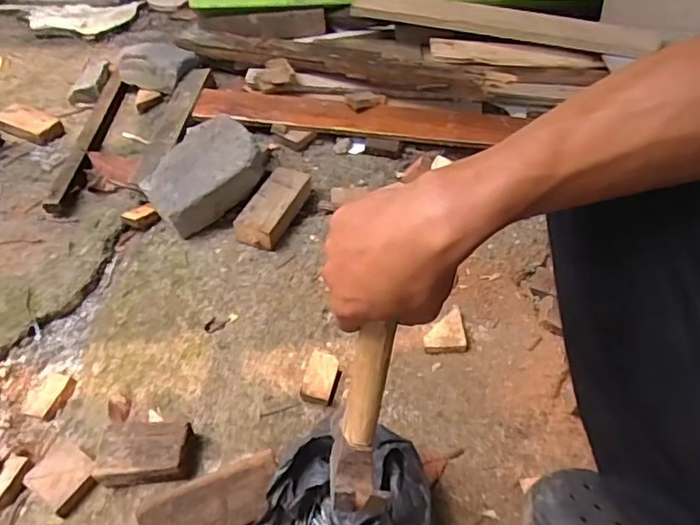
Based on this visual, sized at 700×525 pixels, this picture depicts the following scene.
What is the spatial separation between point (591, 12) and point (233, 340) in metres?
1.07

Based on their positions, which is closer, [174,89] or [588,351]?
[588,351]

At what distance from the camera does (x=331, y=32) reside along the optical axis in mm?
1267

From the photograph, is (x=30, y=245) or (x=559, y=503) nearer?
(x=559, y=503)

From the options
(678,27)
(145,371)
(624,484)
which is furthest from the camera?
(678,27)

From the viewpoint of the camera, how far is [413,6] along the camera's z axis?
43.79 inches

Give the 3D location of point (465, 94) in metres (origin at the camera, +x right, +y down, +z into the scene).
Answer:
(0.225, -0.327, 1.084)

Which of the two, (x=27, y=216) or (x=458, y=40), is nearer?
(x=27, y=216)

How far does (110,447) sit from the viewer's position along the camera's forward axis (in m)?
0.62

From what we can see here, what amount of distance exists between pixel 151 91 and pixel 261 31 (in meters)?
0.29

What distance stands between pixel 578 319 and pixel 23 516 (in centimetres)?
61.1

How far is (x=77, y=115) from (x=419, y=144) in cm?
68.7

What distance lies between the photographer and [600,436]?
0.52 metres

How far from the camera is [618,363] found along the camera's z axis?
434 millimetres

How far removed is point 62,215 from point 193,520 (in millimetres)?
592

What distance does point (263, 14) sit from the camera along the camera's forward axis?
1.24m

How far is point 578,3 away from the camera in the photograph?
4.051 ft

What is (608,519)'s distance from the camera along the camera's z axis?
1.803ft

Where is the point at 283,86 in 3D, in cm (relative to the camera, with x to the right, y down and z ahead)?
(-12.8, -34.1, 107.8)

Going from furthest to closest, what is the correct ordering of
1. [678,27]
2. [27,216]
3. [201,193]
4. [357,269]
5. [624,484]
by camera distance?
[678,27], [27,216], [201,193], [624,484], [357,269]

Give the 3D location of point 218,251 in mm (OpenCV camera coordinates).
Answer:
(-203, -18, 870)

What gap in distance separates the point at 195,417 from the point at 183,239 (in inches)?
12.08

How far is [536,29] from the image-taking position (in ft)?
3.72
